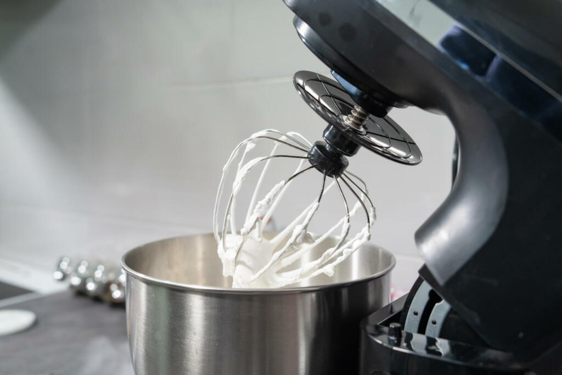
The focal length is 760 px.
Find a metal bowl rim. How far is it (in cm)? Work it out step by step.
Pixel: (249, 289)
Opposite edges: (125, 272), (388, 272)
Size in pixels = 388 - 125 = 263 px
True size ≈ 19.1 cm
Distance = focal length · true size / size in pixels = 760 · 19.1 / 263 = 55.2 cm
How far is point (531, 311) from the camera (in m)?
0.476
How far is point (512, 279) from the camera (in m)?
0.476
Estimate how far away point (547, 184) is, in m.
0.472
